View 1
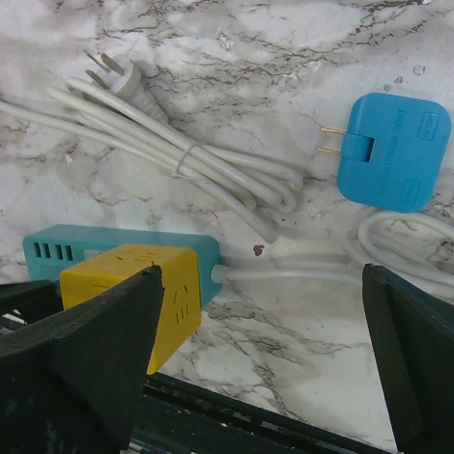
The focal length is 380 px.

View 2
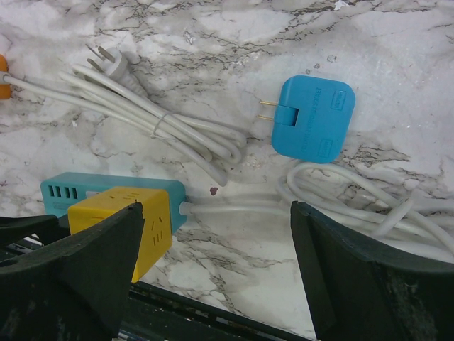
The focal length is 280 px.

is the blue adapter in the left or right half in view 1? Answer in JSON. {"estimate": "right"}
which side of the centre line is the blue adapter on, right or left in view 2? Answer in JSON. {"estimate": "right"}
